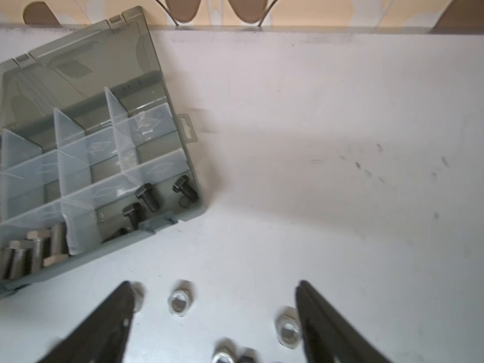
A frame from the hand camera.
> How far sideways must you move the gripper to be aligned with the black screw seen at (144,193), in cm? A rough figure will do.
Left by 9 centimeters.
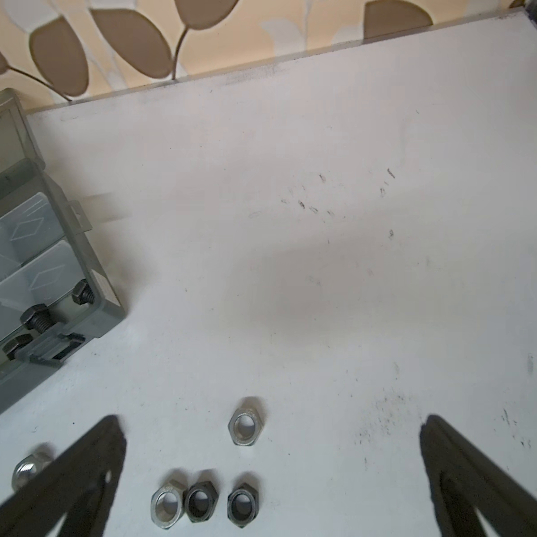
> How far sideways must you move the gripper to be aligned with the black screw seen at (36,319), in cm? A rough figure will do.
Left by 22 centimeters.
